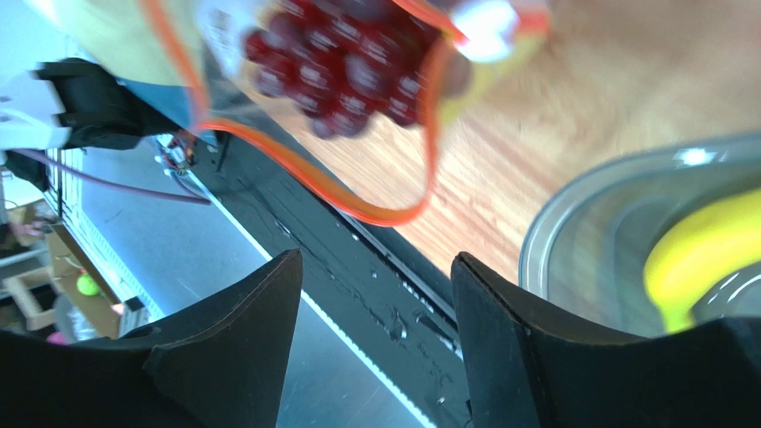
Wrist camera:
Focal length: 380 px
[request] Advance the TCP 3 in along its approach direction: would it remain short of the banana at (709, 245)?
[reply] no
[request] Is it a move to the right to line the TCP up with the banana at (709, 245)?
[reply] yes
